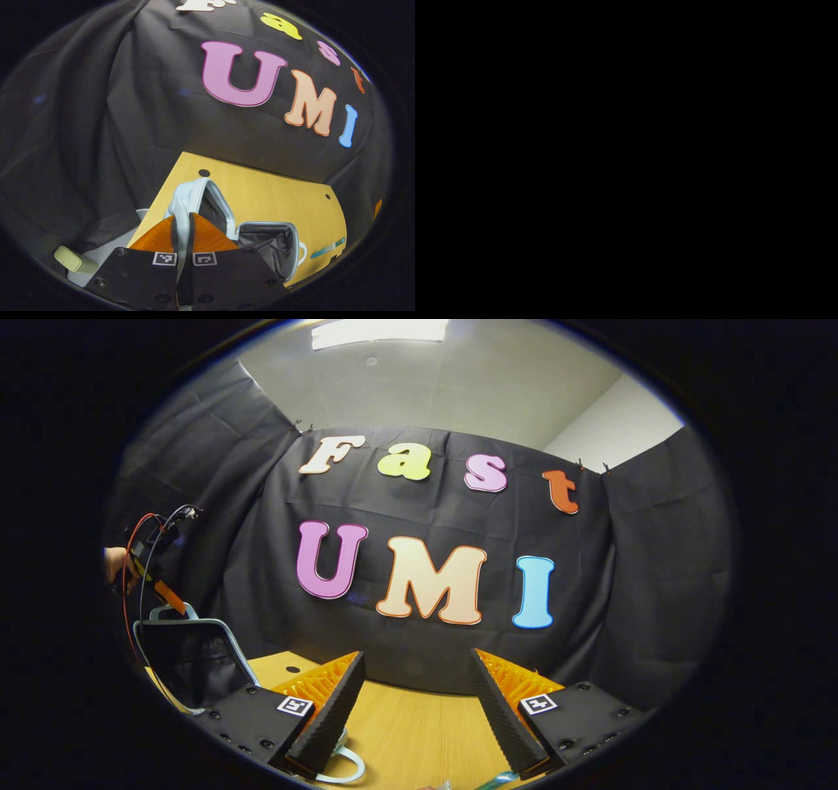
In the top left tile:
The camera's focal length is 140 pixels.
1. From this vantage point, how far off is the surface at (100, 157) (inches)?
22.8
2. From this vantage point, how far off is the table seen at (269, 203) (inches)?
18.5
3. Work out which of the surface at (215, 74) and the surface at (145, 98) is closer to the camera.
surface at (215, 74)
